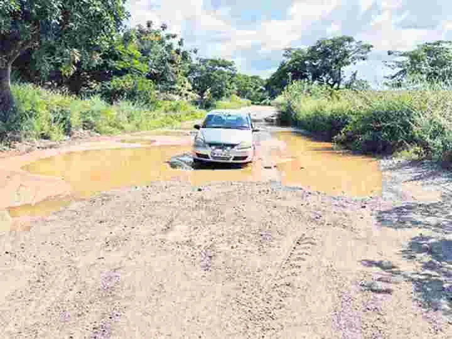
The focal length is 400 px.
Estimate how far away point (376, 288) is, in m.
4.00
